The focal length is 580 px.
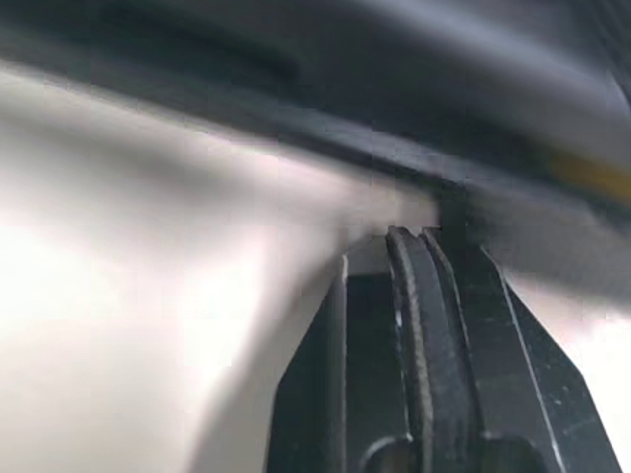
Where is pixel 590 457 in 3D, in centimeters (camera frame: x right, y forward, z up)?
(2.6, 5.4, -2.1)

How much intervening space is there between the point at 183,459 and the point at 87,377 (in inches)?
0.62

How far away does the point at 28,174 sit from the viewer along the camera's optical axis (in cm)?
7.9

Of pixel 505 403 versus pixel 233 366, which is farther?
pixel 233 366

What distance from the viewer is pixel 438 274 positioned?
0.239ft

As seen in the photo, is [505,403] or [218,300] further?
[218,300]

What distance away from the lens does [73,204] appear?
7.9 cm

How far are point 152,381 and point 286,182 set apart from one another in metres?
0.034

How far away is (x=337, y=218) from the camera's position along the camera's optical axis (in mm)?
88

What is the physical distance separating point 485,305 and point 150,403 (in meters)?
0.043

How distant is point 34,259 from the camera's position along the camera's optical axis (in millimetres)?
77

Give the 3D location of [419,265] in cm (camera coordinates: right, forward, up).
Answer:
(1.4, 7.5, -0.4)

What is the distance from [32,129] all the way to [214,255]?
0.096ft

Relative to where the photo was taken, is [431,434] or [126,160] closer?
[431,434]

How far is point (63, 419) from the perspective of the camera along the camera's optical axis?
0.238 ft

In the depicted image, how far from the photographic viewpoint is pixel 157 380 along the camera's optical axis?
7.6cm

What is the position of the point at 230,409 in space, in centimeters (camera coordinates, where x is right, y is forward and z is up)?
(-1.1, 7.6, -2.2)

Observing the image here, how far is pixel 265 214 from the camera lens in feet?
0.283

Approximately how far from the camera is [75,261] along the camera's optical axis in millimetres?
78

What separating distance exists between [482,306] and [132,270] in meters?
0.046
